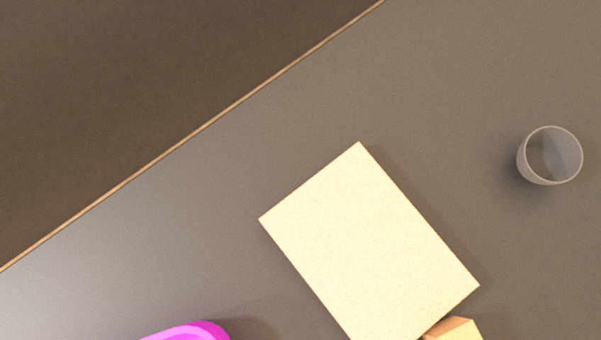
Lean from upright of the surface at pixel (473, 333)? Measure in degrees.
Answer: 90
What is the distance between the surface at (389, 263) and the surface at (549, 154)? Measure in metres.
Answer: 0.231
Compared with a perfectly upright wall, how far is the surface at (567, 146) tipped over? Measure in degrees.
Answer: 10
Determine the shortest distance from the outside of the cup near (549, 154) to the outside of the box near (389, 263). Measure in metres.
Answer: 0.118
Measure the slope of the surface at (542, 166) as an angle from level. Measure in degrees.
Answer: 0
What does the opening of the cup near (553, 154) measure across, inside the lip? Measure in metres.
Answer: 0.059
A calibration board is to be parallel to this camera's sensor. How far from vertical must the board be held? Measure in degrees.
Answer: 78
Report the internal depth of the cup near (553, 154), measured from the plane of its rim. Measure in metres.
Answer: 0.043
